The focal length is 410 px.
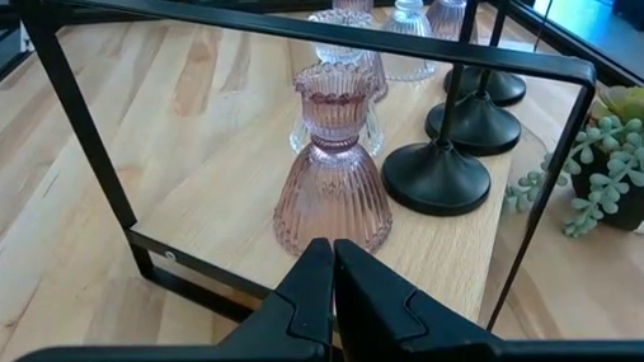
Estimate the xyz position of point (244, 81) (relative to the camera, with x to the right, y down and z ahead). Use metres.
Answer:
(-0.093, -0.118, 0.493)

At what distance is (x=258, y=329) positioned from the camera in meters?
0.061

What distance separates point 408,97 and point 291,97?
103 mm

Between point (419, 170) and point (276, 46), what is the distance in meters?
0.390

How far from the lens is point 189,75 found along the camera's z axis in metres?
0.510

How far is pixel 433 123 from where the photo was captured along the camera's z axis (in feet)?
1.042

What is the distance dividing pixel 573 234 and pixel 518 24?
461 mm

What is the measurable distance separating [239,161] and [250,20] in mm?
180

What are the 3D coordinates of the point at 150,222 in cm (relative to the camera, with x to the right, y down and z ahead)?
(-10.4, 2.6, 24.5)

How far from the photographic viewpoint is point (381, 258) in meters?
0.226

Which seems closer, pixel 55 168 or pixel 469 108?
pixel 469 108

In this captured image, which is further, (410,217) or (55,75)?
(410,217)

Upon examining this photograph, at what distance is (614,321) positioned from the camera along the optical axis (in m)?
0.247

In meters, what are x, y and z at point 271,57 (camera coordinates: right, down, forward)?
(-0.068, -0.163, 0.551)

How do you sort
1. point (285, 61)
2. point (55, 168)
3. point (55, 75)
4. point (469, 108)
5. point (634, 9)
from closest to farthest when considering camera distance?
point (55, 75)
point (469, 108)
point (55, 168)
point (285, 61)
point (634, 9)

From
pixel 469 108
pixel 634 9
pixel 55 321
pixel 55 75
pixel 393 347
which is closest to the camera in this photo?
pixel 393 347

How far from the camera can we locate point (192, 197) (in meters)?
0.264

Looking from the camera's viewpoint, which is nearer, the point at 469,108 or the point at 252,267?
the point at 252,267

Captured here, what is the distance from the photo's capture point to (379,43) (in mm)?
108

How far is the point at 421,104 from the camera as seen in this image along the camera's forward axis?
1.177 ft

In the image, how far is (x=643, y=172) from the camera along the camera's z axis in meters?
0.260

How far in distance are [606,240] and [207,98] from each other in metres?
0.392

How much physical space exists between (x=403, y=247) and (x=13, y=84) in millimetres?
535
